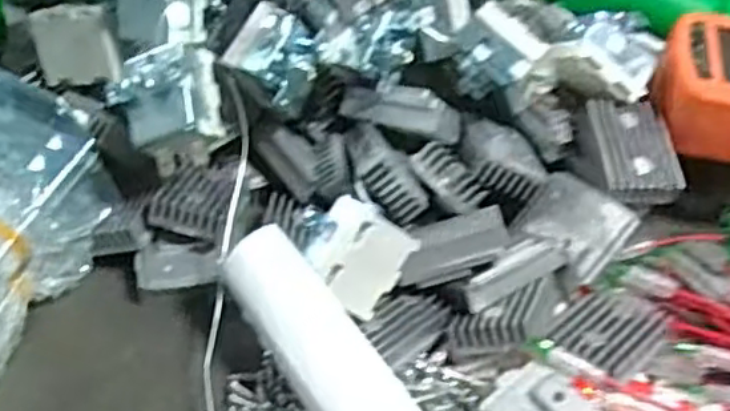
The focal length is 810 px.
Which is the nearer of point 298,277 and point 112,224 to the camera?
point 298,277

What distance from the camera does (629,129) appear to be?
1.163ft

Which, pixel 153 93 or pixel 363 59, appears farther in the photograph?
pixel 363 59

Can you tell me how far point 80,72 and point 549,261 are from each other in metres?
0.208

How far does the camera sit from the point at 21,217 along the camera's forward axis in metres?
0.280

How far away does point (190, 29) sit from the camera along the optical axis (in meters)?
0.320

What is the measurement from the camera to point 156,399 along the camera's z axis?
0.953 feet

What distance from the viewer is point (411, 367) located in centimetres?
30.2

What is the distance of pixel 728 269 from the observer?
0.351m

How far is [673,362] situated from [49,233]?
0.796ft

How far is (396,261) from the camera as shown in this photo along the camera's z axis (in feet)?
0.978

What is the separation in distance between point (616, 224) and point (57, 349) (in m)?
0.221

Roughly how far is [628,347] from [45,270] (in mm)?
222

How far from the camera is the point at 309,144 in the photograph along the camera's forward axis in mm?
367

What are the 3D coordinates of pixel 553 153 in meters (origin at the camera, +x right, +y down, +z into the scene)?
(0.081, -0.022, 0.367)

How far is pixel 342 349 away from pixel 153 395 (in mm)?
79

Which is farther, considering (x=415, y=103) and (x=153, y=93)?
(x=415, y=103)

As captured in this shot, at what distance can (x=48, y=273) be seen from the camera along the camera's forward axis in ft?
1.003

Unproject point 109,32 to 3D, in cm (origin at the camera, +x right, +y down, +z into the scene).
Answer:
(-10.3, -7.0, 32.2)

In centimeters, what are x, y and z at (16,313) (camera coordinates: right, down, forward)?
(-13.2, 4.1, 29.1)

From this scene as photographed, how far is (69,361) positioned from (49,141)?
3.32 inches
